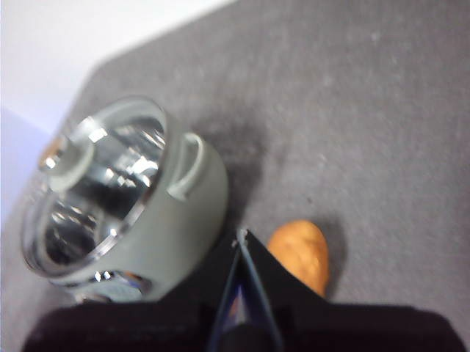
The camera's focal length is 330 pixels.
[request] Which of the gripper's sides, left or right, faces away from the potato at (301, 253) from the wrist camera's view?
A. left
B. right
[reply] A. left
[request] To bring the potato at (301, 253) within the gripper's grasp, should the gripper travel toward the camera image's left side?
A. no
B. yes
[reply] A. no
